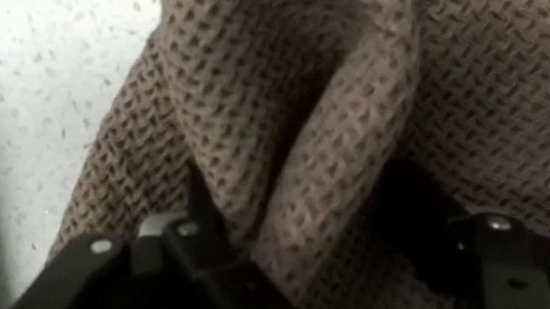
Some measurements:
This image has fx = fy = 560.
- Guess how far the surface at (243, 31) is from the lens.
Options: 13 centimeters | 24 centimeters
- 13 centimeters
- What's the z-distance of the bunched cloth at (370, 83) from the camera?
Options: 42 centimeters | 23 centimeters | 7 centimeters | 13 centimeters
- 13 centimeters
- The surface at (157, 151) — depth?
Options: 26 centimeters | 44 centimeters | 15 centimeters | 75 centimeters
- 15 centimeters
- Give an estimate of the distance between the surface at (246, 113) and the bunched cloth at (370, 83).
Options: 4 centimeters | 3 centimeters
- 3 centimeters
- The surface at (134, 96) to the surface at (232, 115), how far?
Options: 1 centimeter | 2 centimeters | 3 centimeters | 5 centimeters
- 3 centimeters
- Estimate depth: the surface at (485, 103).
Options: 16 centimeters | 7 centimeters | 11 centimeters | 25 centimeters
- 16 centimeters
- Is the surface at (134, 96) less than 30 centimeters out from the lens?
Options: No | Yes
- Yes
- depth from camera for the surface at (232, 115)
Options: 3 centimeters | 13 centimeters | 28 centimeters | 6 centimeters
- 13 centimeters
